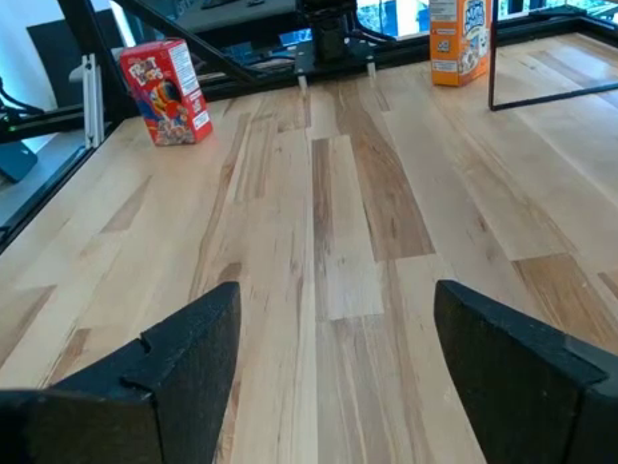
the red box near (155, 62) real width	85 mm.
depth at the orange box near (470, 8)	516 mm.
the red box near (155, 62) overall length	126 mm.
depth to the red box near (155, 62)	520 mm.
